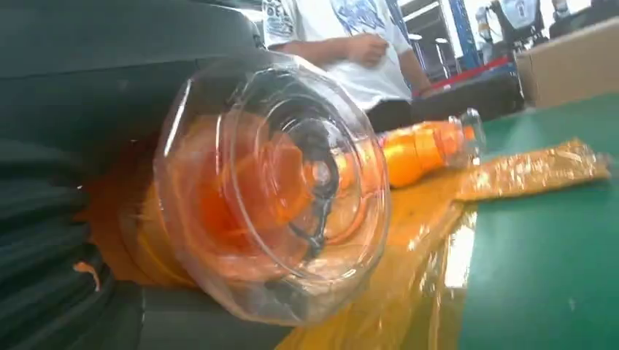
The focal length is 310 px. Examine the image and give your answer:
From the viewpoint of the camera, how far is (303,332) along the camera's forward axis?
0.670ft

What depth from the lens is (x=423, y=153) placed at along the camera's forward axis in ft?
1.32

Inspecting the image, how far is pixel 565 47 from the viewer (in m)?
0.59

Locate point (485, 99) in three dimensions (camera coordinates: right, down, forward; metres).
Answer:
(0.405, -0.183, 0.730)

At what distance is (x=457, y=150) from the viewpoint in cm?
40.6

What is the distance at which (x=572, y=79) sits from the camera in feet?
1.96

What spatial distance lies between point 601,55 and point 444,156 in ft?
1.45

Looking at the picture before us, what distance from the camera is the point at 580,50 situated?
0.58 m

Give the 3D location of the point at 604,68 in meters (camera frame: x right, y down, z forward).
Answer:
(0.535, -0.201, 0.569)

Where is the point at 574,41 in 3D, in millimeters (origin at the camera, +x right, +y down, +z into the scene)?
(493, -255, 582)

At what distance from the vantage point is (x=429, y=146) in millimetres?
402

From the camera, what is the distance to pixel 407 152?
40.8 cm

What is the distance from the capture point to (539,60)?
620 mm
